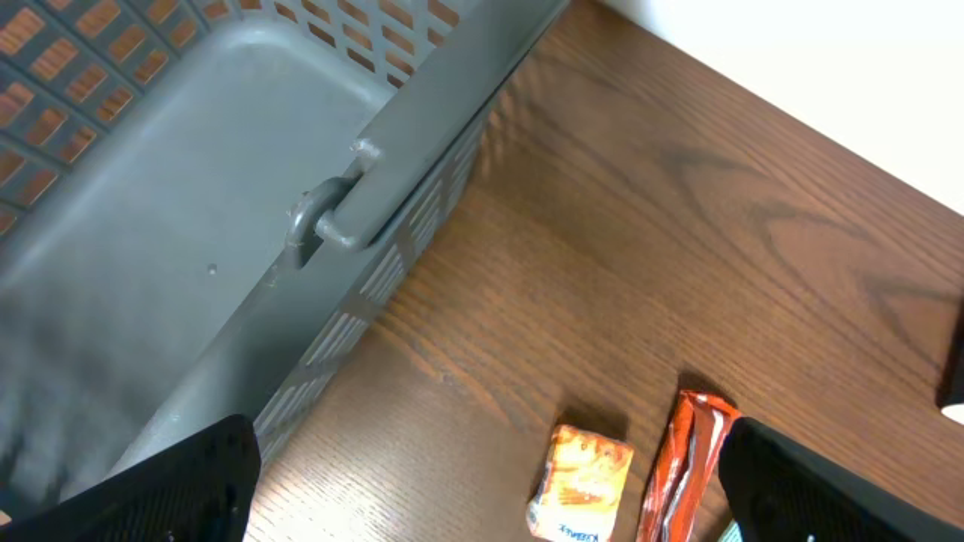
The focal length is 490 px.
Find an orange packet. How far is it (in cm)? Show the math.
Position in the image: (574, 506)
Edges: (545, 479), (618, 501)
Apparent size = √((618 − 545)² + (501 − 479)²) = 76 px
Physical size ≈ 5.1 cm
Distance = focal length × physical size ÷ apparent size = 490 × 5.1 ÷ 76 = 32.9 cm
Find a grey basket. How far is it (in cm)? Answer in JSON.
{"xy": [238, 140], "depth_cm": 34.0}
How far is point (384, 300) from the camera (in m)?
0.334
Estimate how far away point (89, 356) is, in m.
0.303
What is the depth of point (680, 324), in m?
0.381
